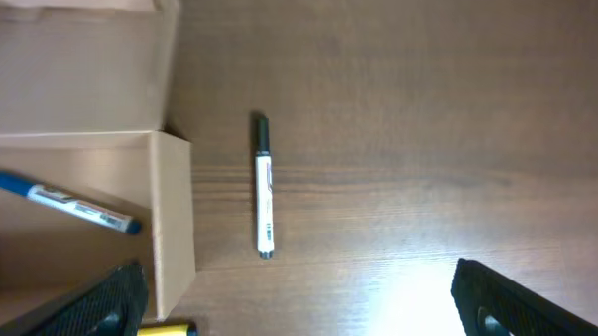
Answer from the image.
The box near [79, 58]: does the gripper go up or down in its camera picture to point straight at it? up
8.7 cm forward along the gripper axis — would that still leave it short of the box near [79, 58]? yes
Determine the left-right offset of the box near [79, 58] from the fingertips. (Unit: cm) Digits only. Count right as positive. -17.1
